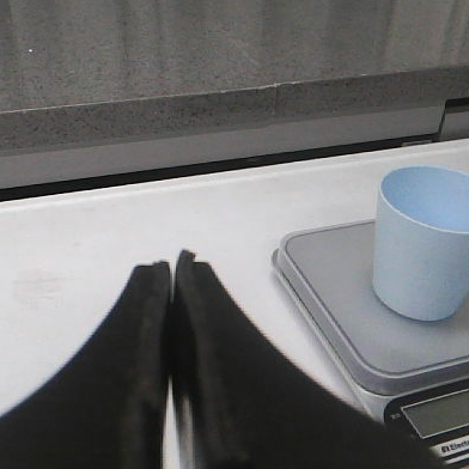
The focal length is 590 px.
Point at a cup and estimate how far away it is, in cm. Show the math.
Position in the image: (415, 243)
Opposite edges: (391, 307), (459, 171)
Apparent size = √((459 - 391)² + (307 - 171)²) = 152 px
Real size ≈ 10.0 cm
Distance = focal length · real size / apparent size = 590 · 10.0 / 152 = 38.8 cm
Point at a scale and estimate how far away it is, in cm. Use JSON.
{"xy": [461, 381], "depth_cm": 36.9}
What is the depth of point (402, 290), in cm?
38.1
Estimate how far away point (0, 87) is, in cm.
57.4
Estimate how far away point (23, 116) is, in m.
0.533
